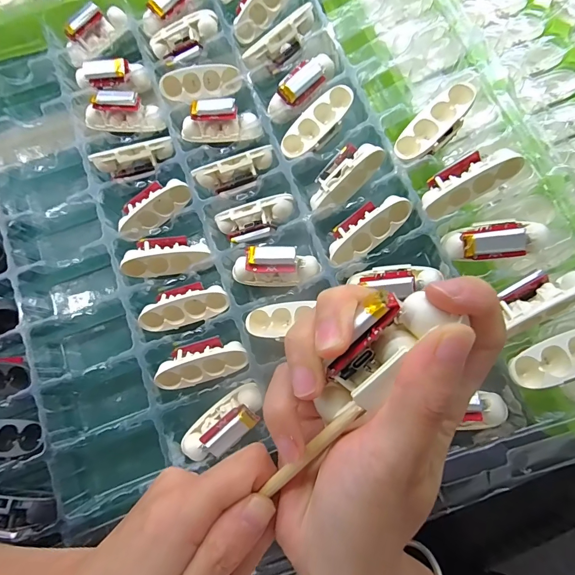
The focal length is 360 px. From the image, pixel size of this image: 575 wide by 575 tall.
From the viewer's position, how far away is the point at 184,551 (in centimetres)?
13.3

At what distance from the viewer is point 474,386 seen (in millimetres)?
126

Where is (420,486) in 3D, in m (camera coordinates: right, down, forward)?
(0.044, 0.065, 0.115)

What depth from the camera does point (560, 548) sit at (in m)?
0.729

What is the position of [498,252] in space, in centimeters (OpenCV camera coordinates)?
(13.1, -2.2, 21.8)

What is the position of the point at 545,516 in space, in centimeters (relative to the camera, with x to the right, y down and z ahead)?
(58.7, 51.8, 78.8)

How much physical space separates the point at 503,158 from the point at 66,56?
14.25 inches

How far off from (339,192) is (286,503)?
20.1 centimetres

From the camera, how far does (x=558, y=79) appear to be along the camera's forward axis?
0.966 ft

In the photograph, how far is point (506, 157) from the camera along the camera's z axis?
0.716 ft

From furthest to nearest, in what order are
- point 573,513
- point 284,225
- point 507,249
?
point 573,513 > point 284,225 > point 507,249

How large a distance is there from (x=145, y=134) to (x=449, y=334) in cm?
29.3

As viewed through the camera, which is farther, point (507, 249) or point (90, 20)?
point (90, 20)

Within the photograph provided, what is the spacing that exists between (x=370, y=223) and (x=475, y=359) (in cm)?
13.9

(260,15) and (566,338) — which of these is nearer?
(566,338)

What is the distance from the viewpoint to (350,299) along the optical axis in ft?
0.409

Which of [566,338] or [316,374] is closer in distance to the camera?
[316,374]

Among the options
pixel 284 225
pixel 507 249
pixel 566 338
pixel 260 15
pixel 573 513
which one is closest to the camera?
pixel 566 338

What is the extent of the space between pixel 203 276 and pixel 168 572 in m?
0.190

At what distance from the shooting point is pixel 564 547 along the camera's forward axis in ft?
2.386

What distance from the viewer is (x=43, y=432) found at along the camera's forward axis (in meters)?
0.242

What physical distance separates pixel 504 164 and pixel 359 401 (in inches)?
7.40

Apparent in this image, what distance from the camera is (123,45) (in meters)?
0.328
